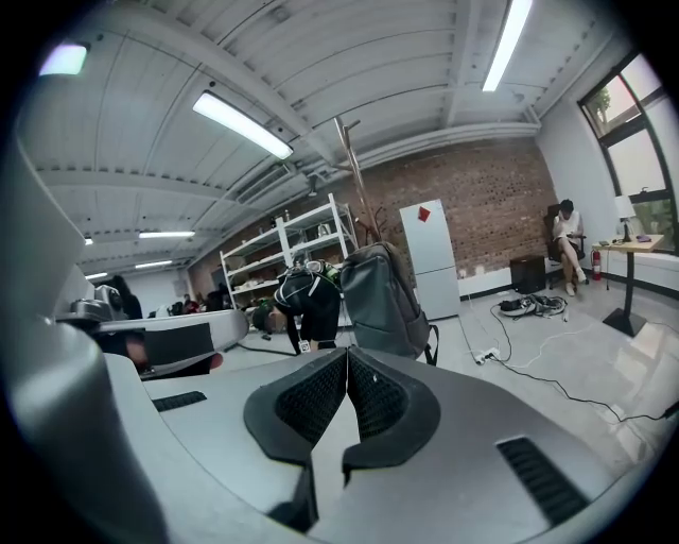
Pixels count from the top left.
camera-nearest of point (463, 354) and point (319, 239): point (463, 354)
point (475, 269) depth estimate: 1.92 metres
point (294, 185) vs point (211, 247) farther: point (211, 247)
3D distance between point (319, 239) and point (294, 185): 1.13 metres
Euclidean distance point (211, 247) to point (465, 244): 5.87 metres
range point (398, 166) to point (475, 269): 1.89 metres
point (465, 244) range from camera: 1.95 metres
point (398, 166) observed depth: 2.11 metres
